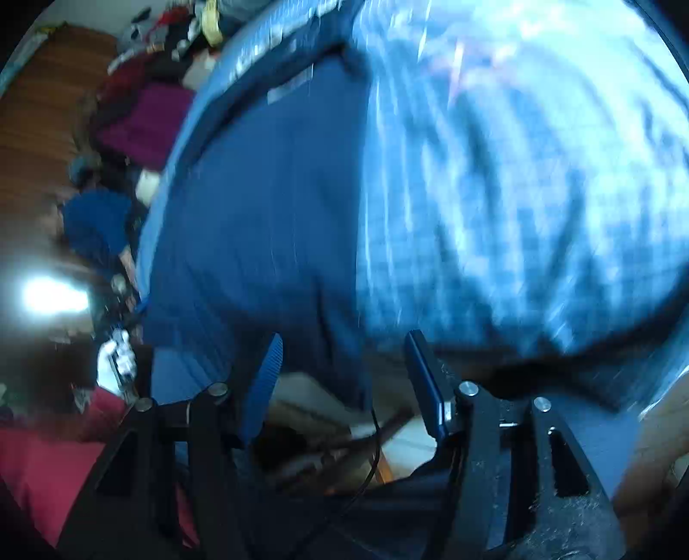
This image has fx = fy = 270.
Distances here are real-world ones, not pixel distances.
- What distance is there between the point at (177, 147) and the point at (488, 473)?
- 1078 mm
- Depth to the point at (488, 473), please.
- 41 mm
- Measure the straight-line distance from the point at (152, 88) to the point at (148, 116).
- 216 mm
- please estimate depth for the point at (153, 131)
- 974 mm
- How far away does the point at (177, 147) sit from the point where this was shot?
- 750 mm
